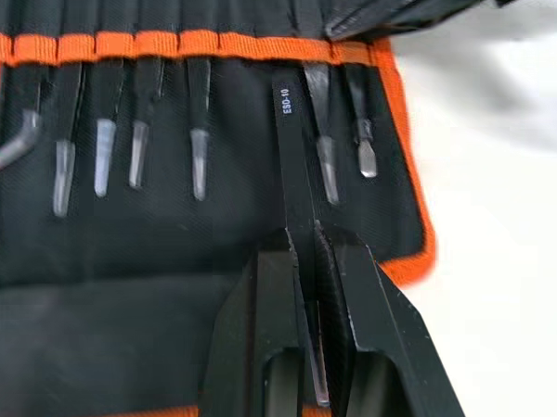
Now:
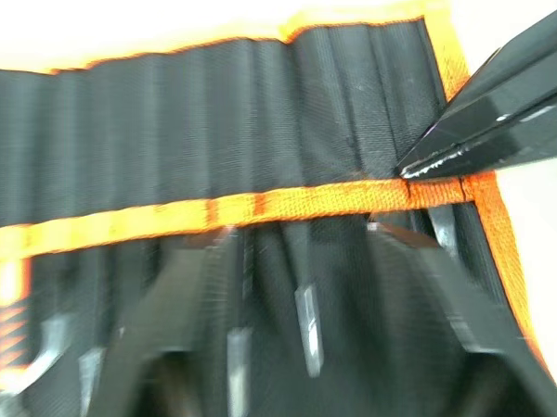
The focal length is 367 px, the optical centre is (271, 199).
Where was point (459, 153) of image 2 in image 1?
[370, 24]
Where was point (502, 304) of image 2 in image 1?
[390, 141]
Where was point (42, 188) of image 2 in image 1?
[26, 12]
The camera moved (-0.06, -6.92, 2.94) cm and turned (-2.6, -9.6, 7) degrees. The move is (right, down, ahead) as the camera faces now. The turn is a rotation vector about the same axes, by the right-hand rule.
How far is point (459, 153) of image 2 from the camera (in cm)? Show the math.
Same point in image 1: (370, 24)
Lens distortion: small
With the camera's turn undone = (370, 24) rotated by (2.6, 9.6, -7) degrees = (417, -24)
Shift in y = -24 − 153 = -177 px
Pixels from centre = -24 − 199 = -223 px
Depth = (focal length × move down − pixels from centre × move ahead) ÷ shift = (367 × (-6.92) − (-223) × 2.94) ÷ (-177) = (-2539.64 − (-655.62)) ÷ (-177) = -1884.02 ÷ (-177) = 10.6 cm
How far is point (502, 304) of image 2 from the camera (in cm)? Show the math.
Same point in image 1: (390, 141)
Lens distortion: small
With the camera's turn undone = (390, 141) rotated by (2.6, 9.6, -7) degrees = (454, 100)
Shift in y = 100 − 304 = -204 px
Pixels from centre = 100 − 199 = -99 px
Depth = (focal length × move down − pixels from centre × move ahead) ÷ shift = (367 × (-6.92) − (-99) × 2.94) ÷ (-204) = (-2539.64 − (-291.06)) ÷ (-204) = -2248.58 ÷ (-204) = 11.0 cm
